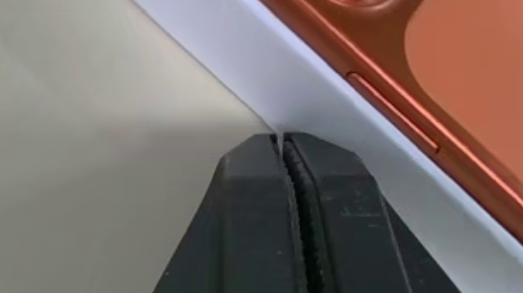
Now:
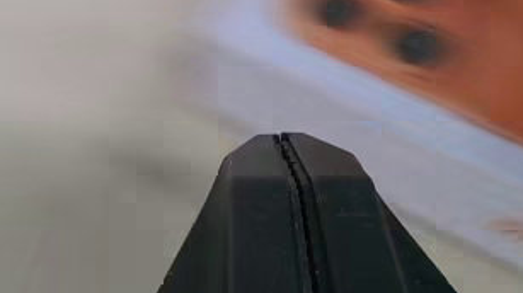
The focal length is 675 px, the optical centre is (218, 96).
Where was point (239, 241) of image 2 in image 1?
on the gripper
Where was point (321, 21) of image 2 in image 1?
moved
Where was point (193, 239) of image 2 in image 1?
on the gripper
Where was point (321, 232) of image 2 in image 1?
on the gripper
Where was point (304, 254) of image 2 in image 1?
on the gripper
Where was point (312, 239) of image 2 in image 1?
on the gripper
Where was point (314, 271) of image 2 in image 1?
on the gripper
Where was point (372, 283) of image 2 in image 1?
on the gripper
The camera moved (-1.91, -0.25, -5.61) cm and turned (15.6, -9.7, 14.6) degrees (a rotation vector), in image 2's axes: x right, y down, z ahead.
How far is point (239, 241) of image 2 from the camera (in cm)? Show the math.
In image 1: it moves with the camera, so can't triangulate
Depth by eye ~ 6.7 cm
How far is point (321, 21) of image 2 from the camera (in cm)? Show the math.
In image 1: it moved, so can't triangulate
Depth by eye ~ 12.8 cm
